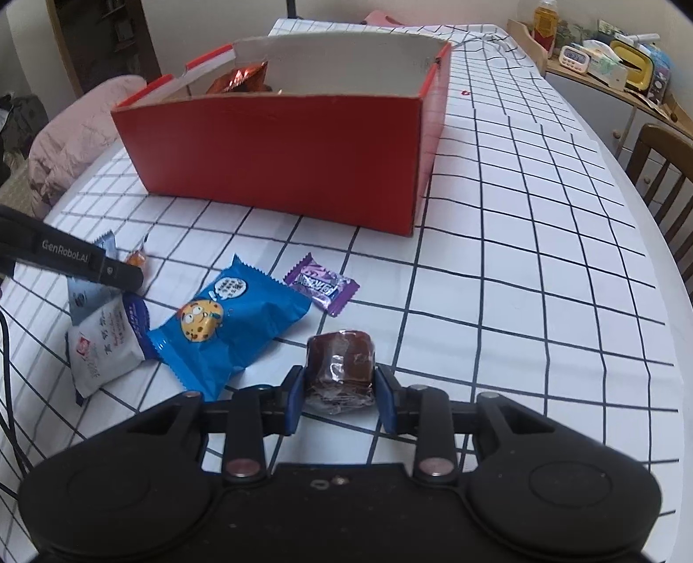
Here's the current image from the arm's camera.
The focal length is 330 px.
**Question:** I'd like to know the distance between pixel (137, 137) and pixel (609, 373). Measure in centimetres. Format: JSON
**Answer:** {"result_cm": 41.5}

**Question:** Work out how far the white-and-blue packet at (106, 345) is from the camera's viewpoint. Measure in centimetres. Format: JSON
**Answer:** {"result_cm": 17.1}

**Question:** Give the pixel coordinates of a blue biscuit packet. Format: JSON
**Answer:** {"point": [229, 327]}

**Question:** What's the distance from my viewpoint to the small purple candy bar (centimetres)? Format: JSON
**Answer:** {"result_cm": 20.3}

